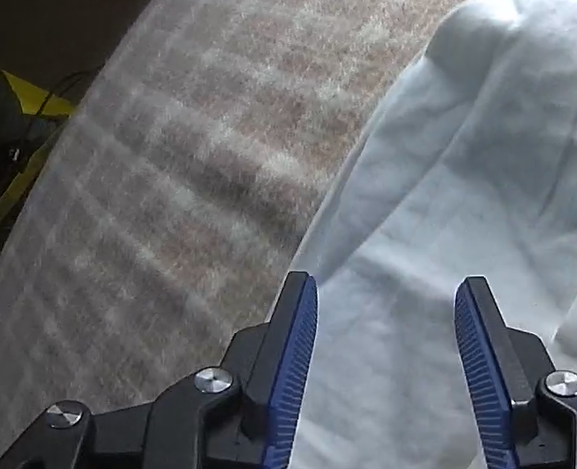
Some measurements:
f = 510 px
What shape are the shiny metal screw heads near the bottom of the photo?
Round

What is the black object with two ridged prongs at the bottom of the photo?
It is a gripper with two fingers.

In this picture, how far from the camera is the checked blanket at [250, 13]? Report lengths in inches.
About 11.6 inches.

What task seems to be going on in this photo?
Handling a white cloth

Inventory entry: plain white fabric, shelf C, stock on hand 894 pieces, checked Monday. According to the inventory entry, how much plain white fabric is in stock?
894 pieces

Need depth of the point at [86, 439] from the camera. Report lengths in inches.
Roughly 2.9 inches.

